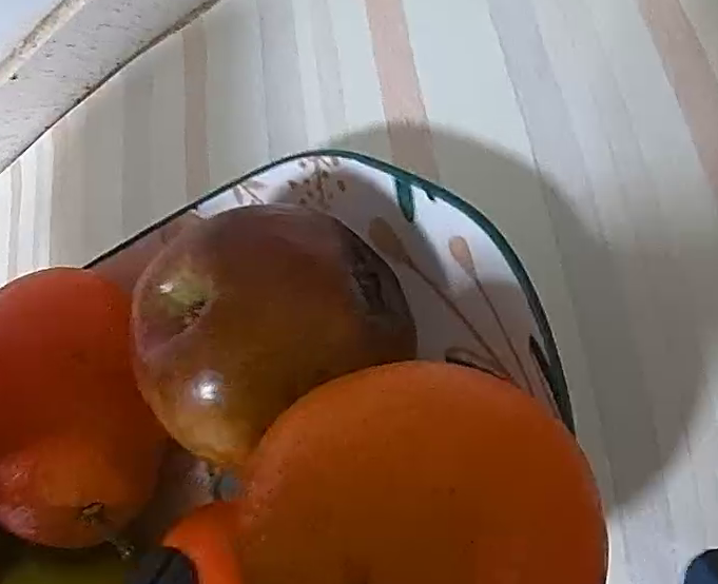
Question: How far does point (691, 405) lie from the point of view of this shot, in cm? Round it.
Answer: 13

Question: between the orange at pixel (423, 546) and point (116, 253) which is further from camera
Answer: point (116, 253)

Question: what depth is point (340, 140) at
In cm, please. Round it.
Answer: 20

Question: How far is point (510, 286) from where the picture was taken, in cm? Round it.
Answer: 13

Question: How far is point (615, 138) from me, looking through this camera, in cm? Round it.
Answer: 16

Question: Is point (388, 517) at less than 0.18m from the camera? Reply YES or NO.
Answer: YES

